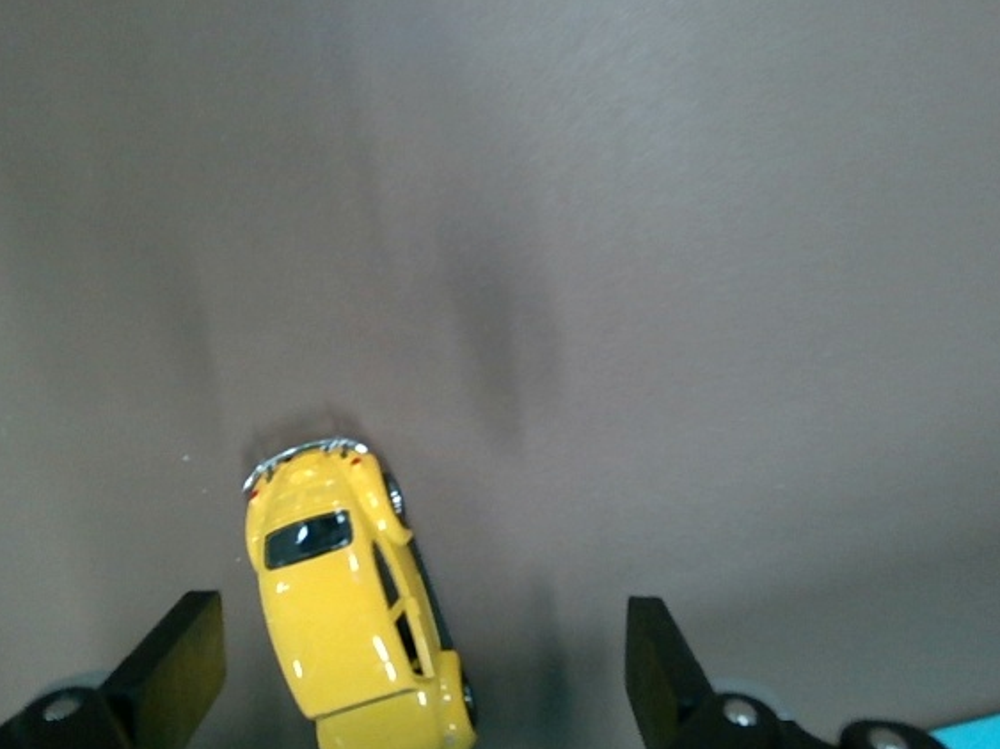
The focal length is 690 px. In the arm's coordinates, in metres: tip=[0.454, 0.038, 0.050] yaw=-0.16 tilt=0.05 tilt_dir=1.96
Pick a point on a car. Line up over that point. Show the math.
Car: at (356, 625)
Spot straight below the gripper: (446, 532)
Gap right in the image: about -0.024 m
Gap up in the image: about -0.016 m
Image right, in the arm's axes = (cos(yaw), sin(yaw)) = (cos(-0.16), sin(-0.16)) = (0.987, -0.159)
Image up, in the arm's axes = (-sin(yaw), cos(yaw)) = (0.159, 0.987)
Move = gap right * image right + gap up * image up = -0.024 * (0.987, -0.159) + (-0.016) * (0.159, 0.987) = (-0.026, -0.012) m
Goal = tip + move = (0.454, 0.038) + (-0.026, -0.012) = (0.428, 0.026) m
Distance to move = sqrt((-0.026)^2 + (-0.012)^2) = 0.029 m
Already lined up (within 0.02 m)? 0.029 >= 0.02, so no
